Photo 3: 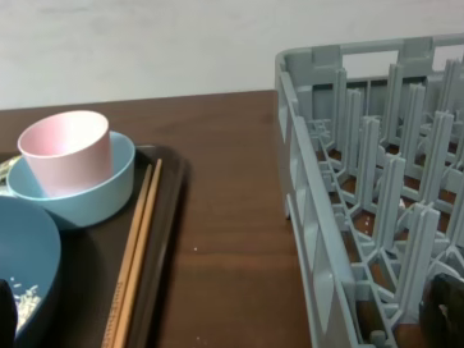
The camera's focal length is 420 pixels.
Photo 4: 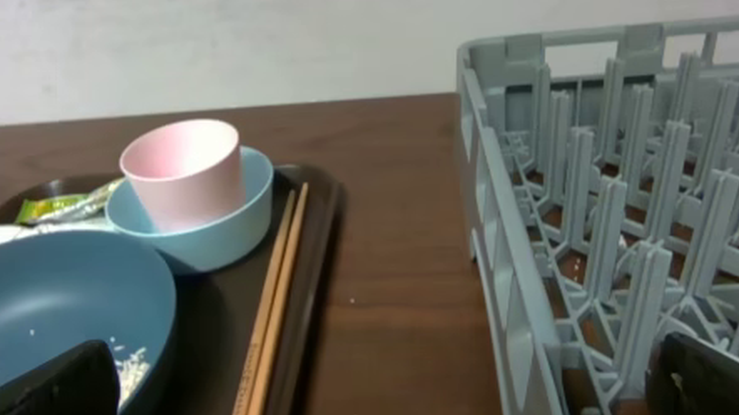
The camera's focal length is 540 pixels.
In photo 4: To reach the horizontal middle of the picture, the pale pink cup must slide right.
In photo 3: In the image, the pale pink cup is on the left.
